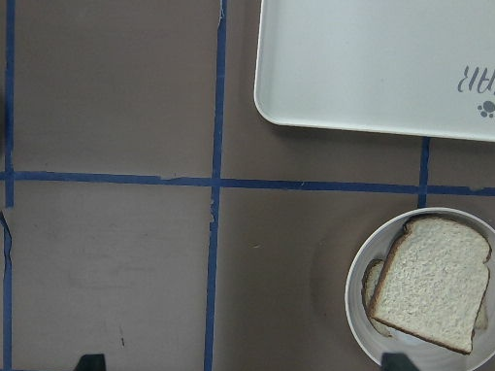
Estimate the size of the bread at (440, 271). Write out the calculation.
Physical span ~ 13.3 cm
Edges: (417, 336), (458, 223)
Span in the image = sqrt((458 - 417)**2 + (336 - 223)**2) = 120 px
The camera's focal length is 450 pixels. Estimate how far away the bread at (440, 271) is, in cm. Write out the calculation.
Depth = focal length * physical span / span in the image = 450 * 13.3 / 120 = 49.9 cm
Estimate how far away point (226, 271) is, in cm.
53.0
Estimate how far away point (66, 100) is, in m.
0.516
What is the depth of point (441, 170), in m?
0.523
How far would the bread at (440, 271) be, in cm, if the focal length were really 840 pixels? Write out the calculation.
Depth = focal length * physical span / span in the image = 840 * 13.3 / 120 = 93.1 cm
